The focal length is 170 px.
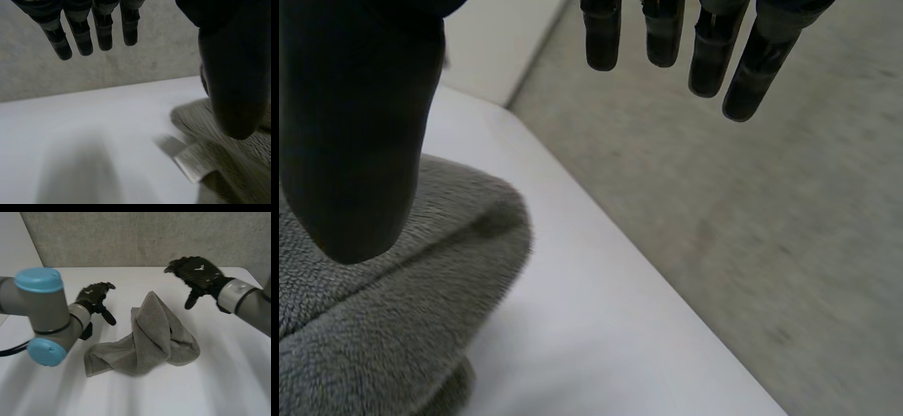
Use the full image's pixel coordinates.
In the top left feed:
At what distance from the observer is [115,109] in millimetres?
464

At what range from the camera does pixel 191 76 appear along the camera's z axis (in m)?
0.793

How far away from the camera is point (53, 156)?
0.307 m

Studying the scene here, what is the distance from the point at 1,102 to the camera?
1.740 feet

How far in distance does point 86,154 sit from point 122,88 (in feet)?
1.236

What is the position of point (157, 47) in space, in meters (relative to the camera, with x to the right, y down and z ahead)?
(0.090, -0.230, 0.684)

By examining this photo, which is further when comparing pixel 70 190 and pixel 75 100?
pixel 75 100

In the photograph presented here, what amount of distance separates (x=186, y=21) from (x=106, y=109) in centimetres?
51.8

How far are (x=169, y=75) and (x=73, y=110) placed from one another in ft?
1.485

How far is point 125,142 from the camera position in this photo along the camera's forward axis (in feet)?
1.108

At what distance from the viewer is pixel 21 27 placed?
494mm

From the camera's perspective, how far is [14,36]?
49.5 centimetres

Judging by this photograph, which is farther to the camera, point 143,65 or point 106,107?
point 143,65

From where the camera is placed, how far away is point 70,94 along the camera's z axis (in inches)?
23.14

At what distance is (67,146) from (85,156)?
0.051 meters

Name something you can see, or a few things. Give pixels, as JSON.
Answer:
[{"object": "towel", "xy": [224, 161]}]

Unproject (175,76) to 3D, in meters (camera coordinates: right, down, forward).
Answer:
(0.181, -0.124, 0.759)

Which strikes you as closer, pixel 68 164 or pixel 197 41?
pixel 68 164
